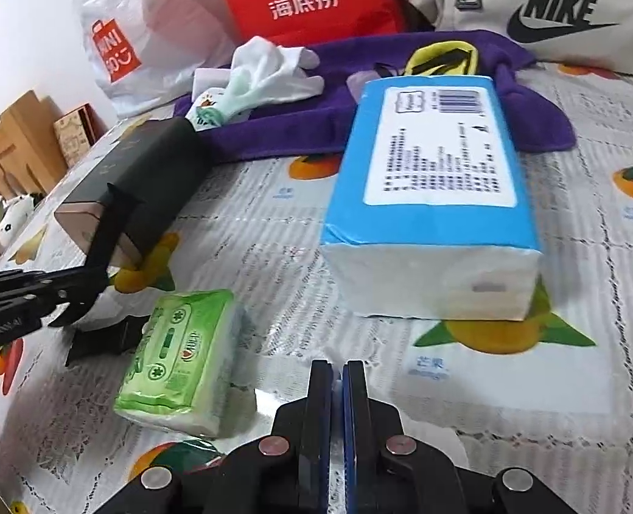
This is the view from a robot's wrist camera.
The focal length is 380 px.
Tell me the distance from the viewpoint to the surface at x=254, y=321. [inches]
7.9 in

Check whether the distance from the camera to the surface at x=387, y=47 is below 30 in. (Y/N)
Y

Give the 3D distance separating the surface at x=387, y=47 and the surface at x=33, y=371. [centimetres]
48.3 cm

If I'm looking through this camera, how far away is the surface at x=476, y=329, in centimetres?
16.2 cm

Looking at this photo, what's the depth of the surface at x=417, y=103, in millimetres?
199 mm

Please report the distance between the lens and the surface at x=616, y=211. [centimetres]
18.1 cm

